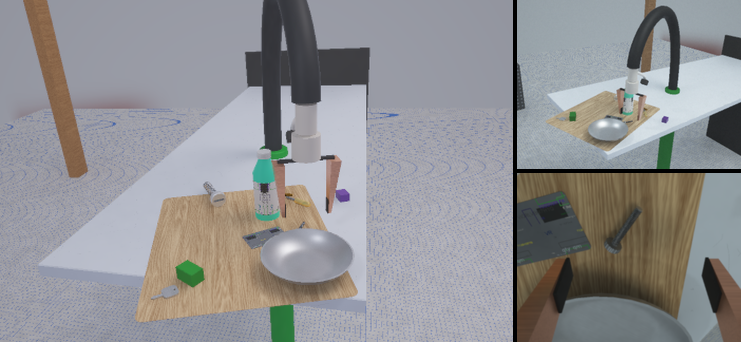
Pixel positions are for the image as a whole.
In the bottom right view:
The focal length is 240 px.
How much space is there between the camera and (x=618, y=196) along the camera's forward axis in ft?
0.571

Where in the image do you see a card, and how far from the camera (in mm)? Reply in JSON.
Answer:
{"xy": [530, 230], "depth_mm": 196}

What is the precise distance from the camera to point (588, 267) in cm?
21.9

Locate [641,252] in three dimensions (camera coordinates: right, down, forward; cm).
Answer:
(1.0, -0.4, 20.6)

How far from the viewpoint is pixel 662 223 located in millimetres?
187

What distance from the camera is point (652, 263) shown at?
213 mm

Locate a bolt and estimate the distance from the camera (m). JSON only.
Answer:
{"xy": [615, 242], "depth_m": 0.189}

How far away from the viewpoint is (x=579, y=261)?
8.46 inches

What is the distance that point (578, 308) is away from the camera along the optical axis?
248 mm

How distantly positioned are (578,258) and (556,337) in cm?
10.6

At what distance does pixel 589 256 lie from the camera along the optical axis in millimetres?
211

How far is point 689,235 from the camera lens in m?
0.193

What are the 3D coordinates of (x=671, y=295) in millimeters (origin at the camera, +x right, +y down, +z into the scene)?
(41, 37, 237)
